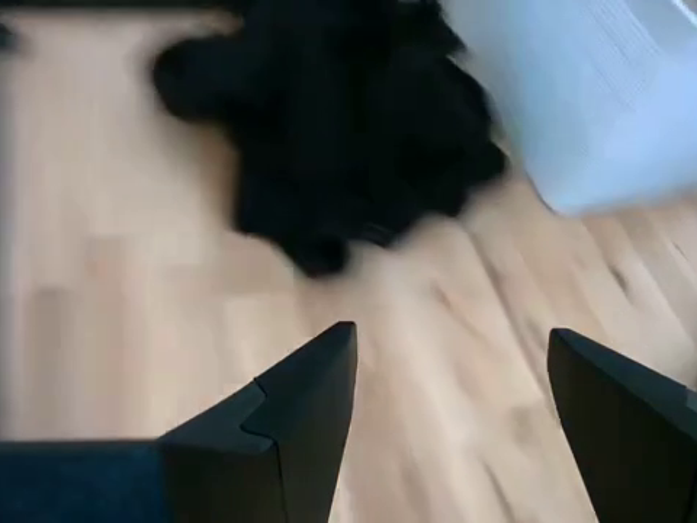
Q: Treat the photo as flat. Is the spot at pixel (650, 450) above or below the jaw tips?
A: below
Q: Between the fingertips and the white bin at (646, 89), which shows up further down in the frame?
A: the fingertips
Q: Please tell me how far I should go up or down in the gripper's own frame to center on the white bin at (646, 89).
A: up 5.6 centimeters
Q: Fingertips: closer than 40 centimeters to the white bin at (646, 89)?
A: yes
